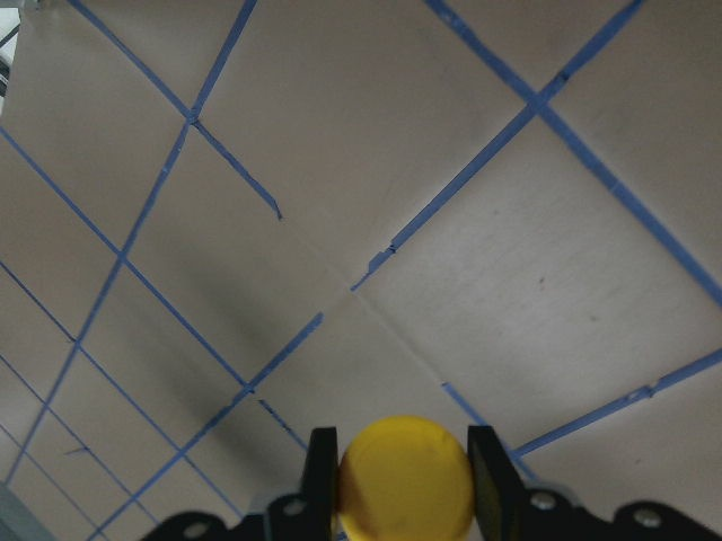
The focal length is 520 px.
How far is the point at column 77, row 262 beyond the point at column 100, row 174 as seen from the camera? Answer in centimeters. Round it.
10
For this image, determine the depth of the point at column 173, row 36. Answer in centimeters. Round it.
50
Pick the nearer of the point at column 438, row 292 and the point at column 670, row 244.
point at column 670, row 244
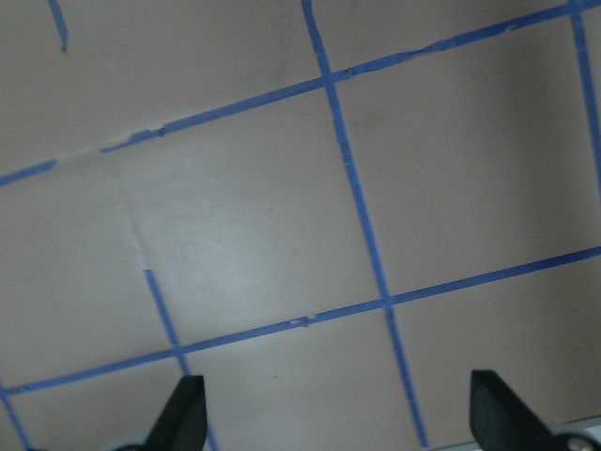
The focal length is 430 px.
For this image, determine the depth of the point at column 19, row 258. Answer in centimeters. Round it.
49
